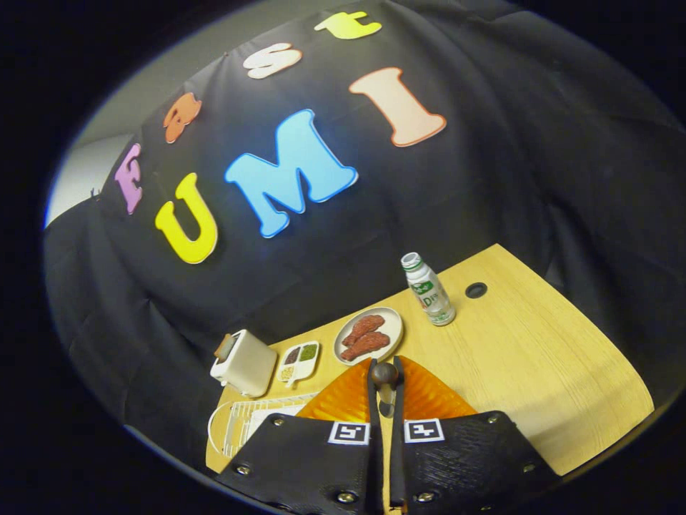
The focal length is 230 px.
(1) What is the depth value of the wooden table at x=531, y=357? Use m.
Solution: 0.245 metres.
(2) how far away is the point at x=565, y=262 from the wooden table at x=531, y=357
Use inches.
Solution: 19.7 inches.
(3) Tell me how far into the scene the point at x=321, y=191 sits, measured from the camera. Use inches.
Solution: 24.5 inches.
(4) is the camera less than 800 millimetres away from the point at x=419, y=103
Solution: Yes.
